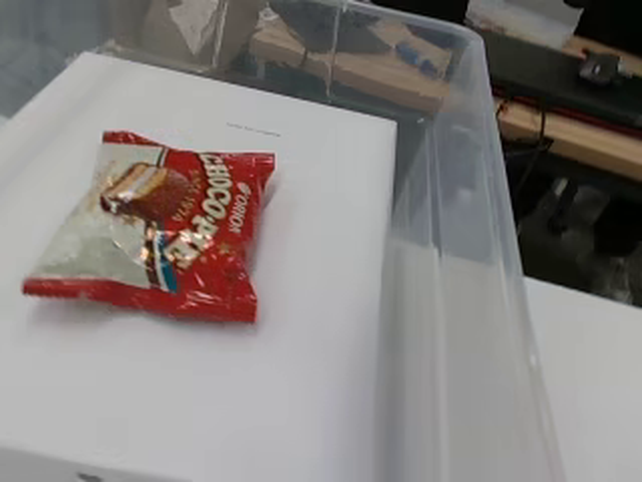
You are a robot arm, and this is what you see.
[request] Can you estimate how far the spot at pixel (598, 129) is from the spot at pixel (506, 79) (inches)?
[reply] Approx. 7.0 inches.
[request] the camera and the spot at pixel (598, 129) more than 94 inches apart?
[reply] No.
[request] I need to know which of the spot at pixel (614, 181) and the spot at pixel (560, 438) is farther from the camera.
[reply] The spot at pixel (614, 181).
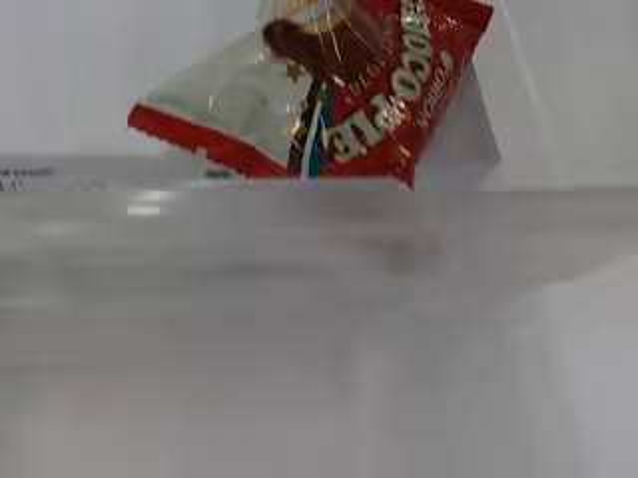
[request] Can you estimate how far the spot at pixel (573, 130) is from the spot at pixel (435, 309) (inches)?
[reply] Approx. 7.6 inches.
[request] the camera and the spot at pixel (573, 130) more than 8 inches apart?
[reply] Yes.
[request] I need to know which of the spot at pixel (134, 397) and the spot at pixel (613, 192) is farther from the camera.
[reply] The spot at pixel (613, 192).
